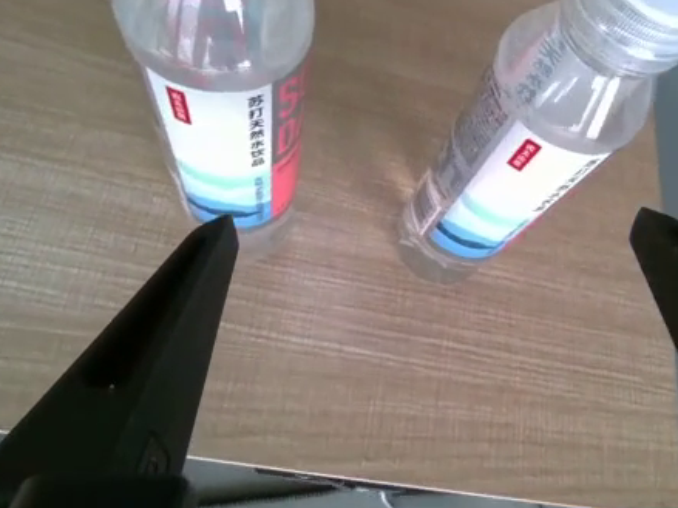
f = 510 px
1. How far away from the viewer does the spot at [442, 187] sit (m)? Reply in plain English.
The spot at [442, 187] sits 0.234 metres from the camera.
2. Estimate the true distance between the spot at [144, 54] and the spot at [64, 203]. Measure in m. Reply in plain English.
The distance of the spot at [144, 54] from the spot at [64, 203] is about 0.177 metres.
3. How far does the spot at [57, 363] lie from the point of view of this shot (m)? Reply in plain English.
The estimated depth of the spot at [57, 363] from the camera is 0.265 metres.
